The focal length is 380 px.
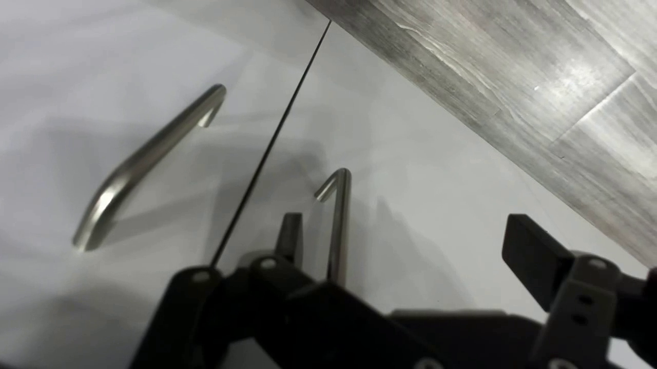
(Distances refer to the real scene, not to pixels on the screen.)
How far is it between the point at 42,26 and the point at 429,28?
0.711 metres

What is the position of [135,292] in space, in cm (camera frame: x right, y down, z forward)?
(-6.3, 3.5, 12.2)

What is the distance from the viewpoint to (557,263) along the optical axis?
0.125 meters

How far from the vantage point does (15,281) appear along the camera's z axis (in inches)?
4.11

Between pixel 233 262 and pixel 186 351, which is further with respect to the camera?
pixel 233 262

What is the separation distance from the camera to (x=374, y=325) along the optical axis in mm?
83

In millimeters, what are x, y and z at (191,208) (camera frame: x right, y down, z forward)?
(-59, 10, 160)

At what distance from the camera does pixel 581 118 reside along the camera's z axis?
0.832m

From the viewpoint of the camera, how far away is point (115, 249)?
0.128m

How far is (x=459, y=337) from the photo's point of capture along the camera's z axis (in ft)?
0.288

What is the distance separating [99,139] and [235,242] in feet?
0.230

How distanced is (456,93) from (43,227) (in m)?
0.824

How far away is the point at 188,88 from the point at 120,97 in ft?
0.159

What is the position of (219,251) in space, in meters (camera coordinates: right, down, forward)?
(-0.045, 0.027, 0.154)

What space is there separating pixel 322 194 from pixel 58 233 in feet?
0.435

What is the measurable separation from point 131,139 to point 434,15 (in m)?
0.722

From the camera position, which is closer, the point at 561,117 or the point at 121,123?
the point at 121,123

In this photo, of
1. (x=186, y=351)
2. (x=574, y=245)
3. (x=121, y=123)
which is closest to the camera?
(x=186, y=351)

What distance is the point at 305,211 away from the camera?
0.683 feet

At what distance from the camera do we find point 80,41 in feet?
0.628

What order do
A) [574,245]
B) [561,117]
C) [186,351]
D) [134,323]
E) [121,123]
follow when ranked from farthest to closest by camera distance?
[561,117], [574,245], [121,123], [134,323], [186,351]

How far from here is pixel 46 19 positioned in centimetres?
18.6

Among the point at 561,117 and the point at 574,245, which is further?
the point at 561,117
